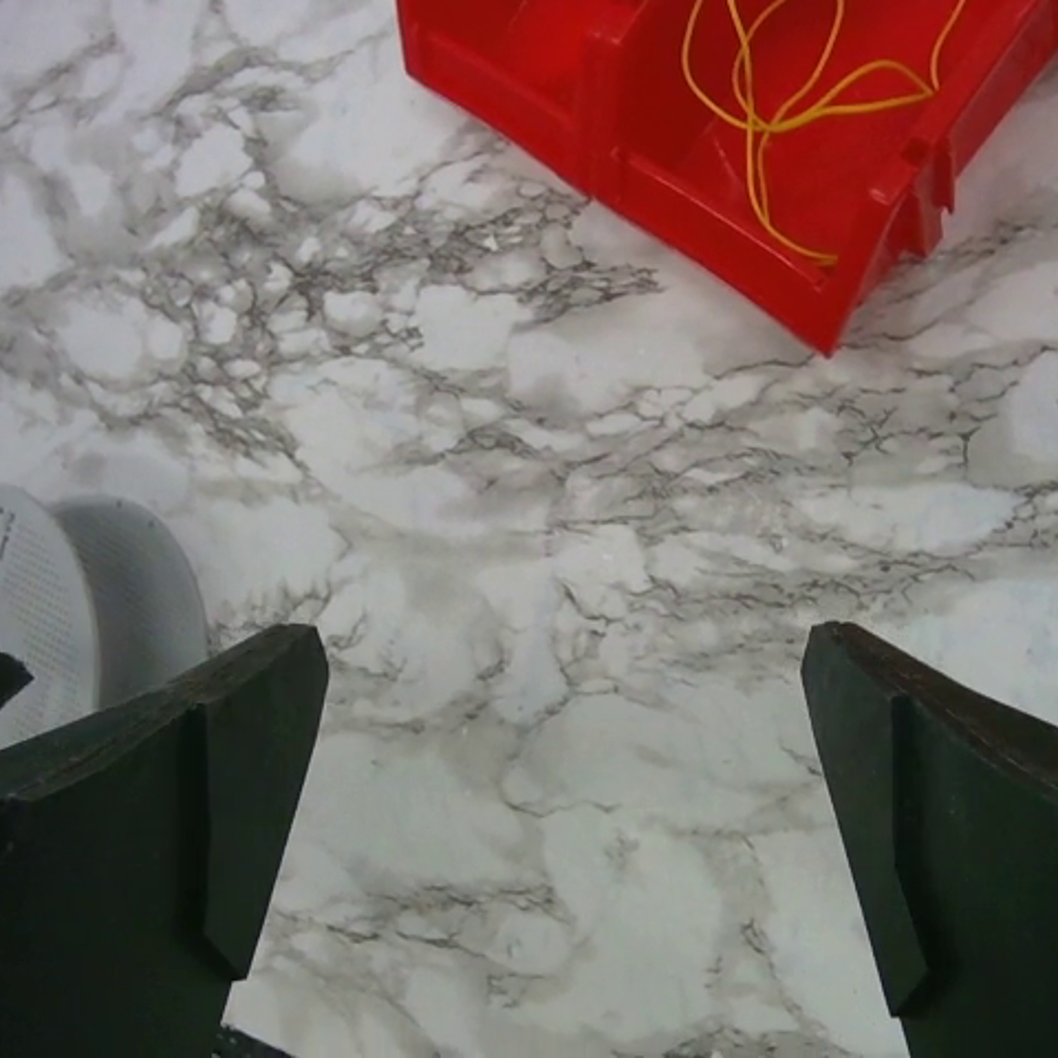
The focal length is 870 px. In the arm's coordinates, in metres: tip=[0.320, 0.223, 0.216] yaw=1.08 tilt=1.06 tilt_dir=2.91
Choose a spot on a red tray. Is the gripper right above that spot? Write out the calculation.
Red tray: at (622, 109)
Where the gripper would land: (803, 648)
Error right in the picture ≈ -0.043 m
Error up in the picture ≈ 0.195 m
Picture right, in the arm's axes = (cos(yaw), sin(yaw)) = (cos(1.08), sin(1.08)) = (0.471, 0.882)
Picture up, in the arm's axes = (-sin(yaw), cos(yaw)) = (-0.882, 0.471)
Move = error right × picture right + error up × picture up = -0.043 × (0.471, 0.882) + 0.195 × (-0.882, 0.471) = (-0.192, 0.054) m
Target = tip + move = (0.320, 0.223) + (-0.192, 0.054) = (0.128, 0.277) m
Length of the move = √((-0.192)² + 0.054²) = 0.199 m
Lined up (within 0.02 m)? 0.199 ≥ 0.02, so no
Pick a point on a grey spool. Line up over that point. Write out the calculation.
Grey spool: at (84, 589)
Where the gripper would land: (803, 648)
Error right in the picture ≈ -0.320 m
Error up in the picture ≈ 0.030 m
Picture right, in the arm's axes = (cos(yaw), sin(yaw)) = (cos(1.08), sin(1.08)) = (0.471, 0.882)
Picture up, in the arm's axes = (-sin(yaw), cos(yaw)) = (-0.882, 0.471)
Move = error right × picture right + error up × picture up = -0.320 × (0.471, 0.882) + 0.030 × (-0.882, 0.471) = (-0.177, -0.268) m
Target = tip + move = (0.320, 0.223) + (-0.177, -0.268) = (0.143, -0.045) m
Length of the move = √((-0.177)² + (-0.268)²) = 0.321 m
Lined up before moving (within 0.02 m)? 0.321 ≥ 0.02, so no
